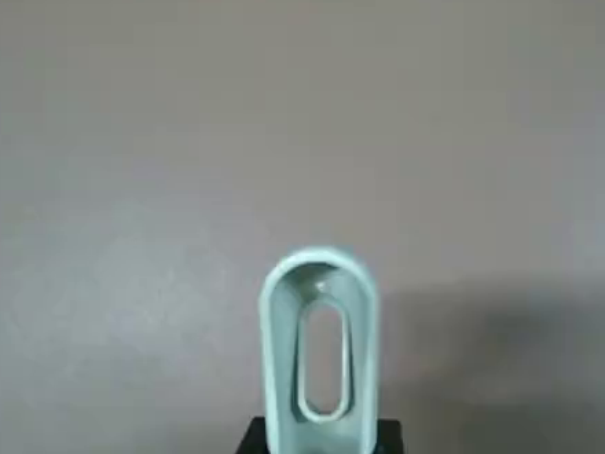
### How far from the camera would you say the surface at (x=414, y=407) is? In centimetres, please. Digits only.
26

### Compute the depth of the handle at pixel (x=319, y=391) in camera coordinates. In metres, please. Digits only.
0.26

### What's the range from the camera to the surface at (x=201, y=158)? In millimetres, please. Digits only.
290

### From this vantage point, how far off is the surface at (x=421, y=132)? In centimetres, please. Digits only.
28

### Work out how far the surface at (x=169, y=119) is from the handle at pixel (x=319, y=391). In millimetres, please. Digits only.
163

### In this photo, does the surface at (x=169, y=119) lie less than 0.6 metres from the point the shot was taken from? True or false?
True

